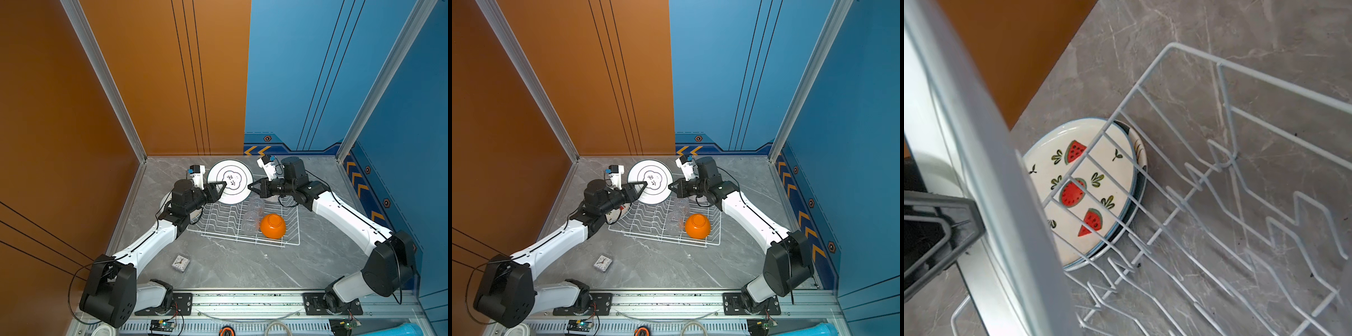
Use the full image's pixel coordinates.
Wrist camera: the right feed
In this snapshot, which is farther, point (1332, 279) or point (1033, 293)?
point (1332, 279)

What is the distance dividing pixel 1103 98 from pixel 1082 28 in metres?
0.198

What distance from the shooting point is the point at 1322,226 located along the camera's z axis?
322mm

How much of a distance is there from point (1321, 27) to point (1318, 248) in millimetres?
234

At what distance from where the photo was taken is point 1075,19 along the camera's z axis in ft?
2.485

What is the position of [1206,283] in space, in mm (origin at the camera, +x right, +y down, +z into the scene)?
(73, 104, 342)

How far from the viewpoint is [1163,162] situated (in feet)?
1.442

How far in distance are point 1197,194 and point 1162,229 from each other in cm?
5.2

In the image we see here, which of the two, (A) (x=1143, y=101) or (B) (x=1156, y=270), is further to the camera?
(A) (x=1143, y=101)

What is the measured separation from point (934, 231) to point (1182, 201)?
0.887ft

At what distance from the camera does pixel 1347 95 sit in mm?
371

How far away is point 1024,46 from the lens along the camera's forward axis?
694mm

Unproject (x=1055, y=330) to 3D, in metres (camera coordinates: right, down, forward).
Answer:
(-0.016, 0.032, 0.072)

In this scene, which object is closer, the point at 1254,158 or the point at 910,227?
the point at 910,227

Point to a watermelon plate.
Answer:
(1078, 185)

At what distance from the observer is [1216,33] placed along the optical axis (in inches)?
19.72

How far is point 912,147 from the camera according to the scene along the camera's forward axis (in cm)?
16.5

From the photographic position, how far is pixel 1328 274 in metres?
0.300
